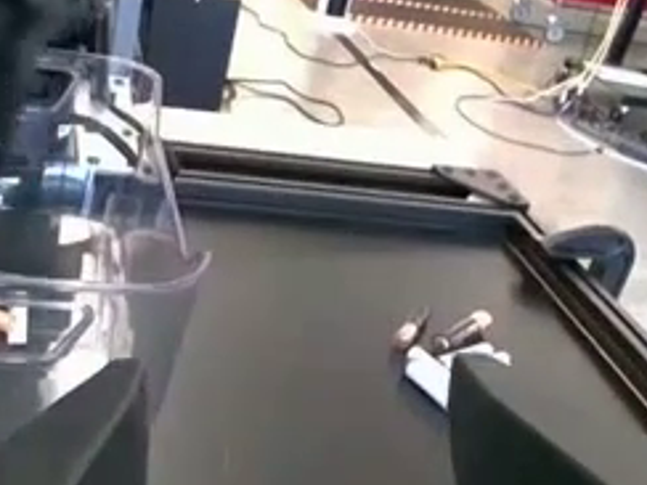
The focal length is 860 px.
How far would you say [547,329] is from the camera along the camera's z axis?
0.577 m

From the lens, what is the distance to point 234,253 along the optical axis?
1.849ft

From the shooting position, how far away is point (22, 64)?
0.323 m

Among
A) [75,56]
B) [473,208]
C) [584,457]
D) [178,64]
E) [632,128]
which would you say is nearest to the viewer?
[584,457]

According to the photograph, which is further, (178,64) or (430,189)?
(178,64)

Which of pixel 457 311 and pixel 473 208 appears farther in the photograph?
pixel 473 208

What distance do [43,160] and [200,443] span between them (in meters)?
0.227

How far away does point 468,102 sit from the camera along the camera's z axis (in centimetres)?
397.0

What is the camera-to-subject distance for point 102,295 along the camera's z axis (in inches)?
12.17

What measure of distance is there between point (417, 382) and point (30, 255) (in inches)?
9.11

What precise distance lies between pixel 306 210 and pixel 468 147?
2864 mm

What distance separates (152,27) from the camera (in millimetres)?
2336

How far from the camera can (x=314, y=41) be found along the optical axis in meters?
3.991

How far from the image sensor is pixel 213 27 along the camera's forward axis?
242.2 cm

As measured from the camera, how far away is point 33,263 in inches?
18.72

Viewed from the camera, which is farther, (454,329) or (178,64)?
(178,64)

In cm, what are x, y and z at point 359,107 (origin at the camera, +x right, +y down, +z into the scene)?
(13.1, -54.7, 352.6)

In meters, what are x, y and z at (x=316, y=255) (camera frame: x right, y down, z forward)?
(-0.007, 0.009, 0.588)

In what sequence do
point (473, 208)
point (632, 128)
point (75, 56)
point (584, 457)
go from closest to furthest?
point (584, 457) → point (75, 56) → point (473, 208) → point (632, 128)

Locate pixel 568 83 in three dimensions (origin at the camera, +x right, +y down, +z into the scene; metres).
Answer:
(1.101, -0.727, 4.090)

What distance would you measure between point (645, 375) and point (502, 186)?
0.773 ft

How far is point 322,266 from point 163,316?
263 millimetres

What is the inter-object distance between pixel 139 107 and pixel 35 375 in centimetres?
24.0
